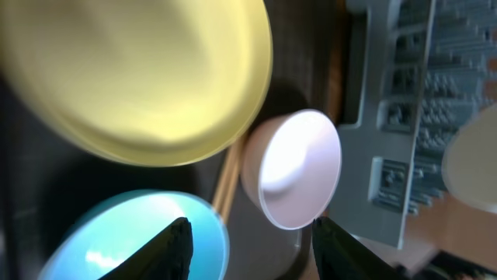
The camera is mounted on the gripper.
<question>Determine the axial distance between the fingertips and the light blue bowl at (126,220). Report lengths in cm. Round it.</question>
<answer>7 centimeters.</answer>
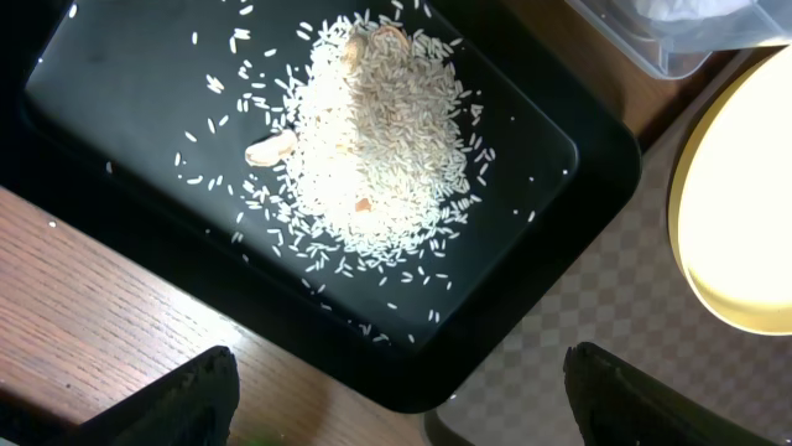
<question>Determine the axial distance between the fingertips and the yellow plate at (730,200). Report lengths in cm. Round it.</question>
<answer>16 centimeters.</answer>
